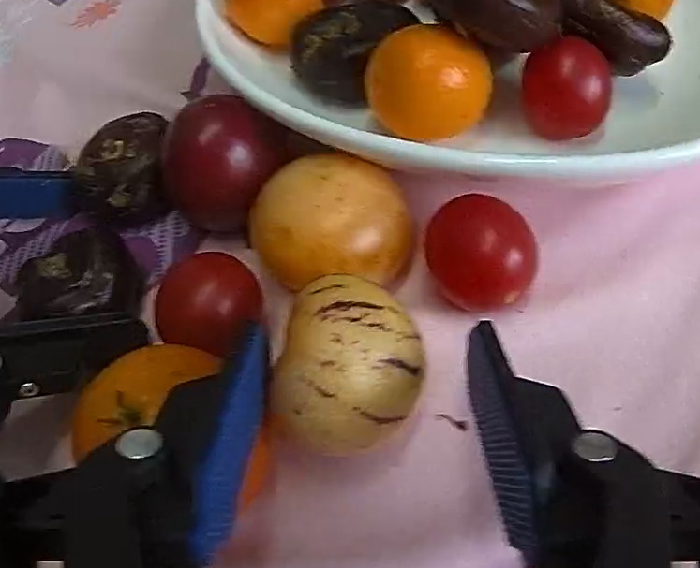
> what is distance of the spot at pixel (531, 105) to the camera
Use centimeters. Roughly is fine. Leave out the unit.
16
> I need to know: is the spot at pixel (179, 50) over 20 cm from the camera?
yes
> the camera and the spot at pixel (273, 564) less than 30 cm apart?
yes
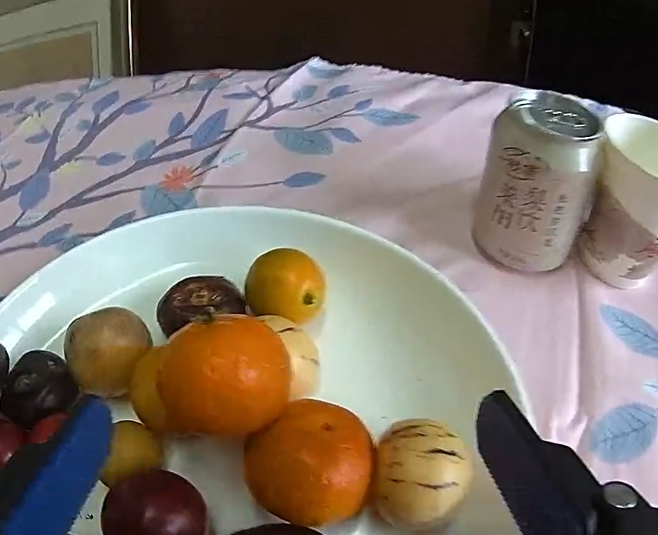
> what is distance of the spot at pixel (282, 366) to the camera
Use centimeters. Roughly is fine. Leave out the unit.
15
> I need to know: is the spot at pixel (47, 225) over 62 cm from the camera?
no
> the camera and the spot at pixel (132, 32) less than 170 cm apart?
yes
